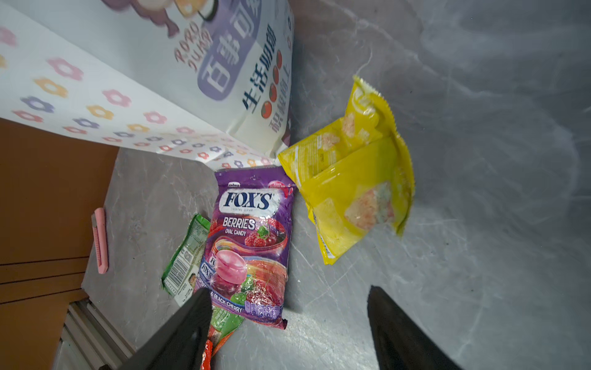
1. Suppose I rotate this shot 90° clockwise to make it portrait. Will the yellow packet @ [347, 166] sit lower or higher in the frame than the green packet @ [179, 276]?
Lower.
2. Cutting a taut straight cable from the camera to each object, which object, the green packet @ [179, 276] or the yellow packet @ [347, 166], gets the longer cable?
The green packet.
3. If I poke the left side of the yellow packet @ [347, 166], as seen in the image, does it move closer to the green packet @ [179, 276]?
No.
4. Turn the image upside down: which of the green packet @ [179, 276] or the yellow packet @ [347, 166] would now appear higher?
The green packet.
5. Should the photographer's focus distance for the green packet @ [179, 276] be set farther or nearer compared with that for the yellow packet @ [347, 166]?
Farther.
